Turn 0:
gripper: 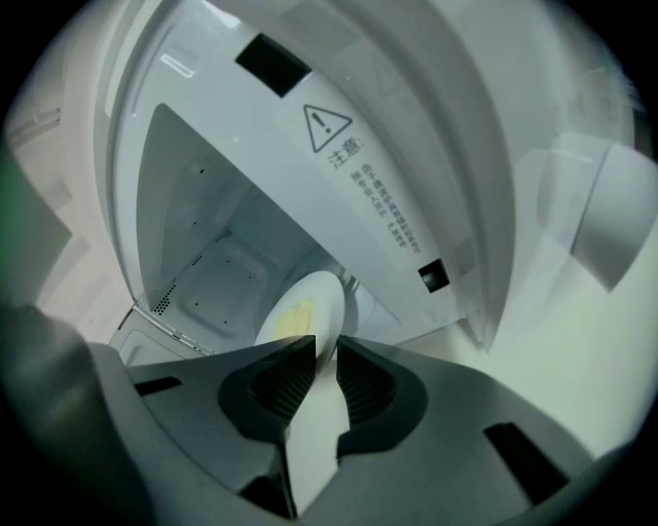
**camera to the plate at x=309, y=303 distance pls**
Roughly 154 mm.

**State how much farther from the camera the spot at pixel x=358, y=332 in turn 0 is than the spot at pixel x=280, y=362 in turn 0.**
Roughly 77 mm farther from the camera.

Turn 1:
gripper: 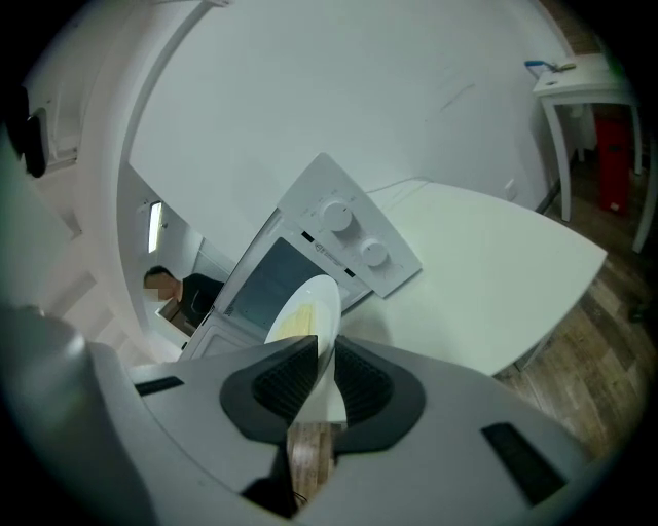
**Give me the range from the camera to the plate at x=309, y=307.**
I'd say 152 mm.

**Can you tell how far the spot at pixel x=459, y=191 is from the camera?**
Roughly 297 mm from the viewpoint.

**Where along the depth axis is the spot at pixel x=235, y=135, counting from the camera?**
Close to 463 mm.

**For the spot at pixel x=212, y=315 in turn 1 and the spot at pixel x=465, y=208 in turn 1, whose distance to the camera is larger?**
It's the spot at pixel x=212, y=315 in turn 1.

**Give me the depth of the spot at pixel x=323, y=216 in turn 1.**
About 198 mm from the camera.

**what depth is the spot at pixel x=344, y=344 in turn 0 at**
I'd estimate 92 mm.

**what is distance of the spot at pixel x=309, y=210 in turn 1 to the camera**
That's 204 mm.

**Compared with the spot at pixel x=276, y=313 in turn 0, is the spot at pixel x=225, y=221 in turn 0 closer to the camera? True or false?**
false

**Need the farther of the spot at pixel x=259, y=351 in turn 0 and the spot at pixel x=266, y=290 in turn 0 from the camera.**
That would be the spot at pixel x=266, y=290 in turn 0.

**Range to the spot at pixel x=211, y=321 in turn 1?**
Approximately 329 mm.

